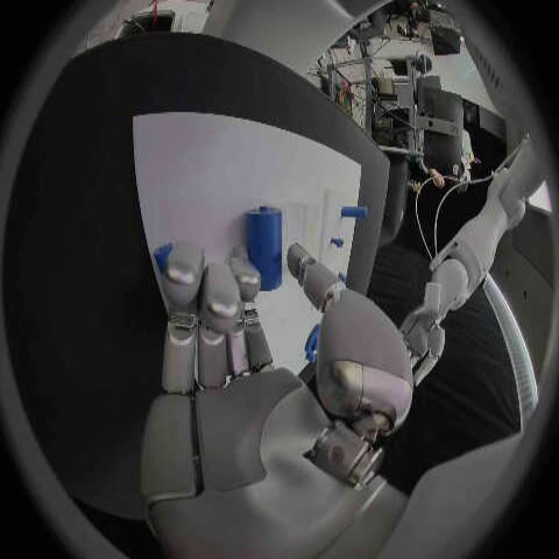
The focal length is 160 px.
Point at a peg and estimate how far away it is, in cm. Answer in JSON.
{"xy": [264, 245], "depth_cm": 13.2}
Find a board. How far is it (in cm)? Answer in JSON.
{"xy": [223, 163], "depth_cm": 11.1}
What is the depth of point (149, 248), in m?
0.09
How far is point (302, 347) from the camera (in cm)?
32.0
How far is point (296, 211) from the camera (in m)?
0.18
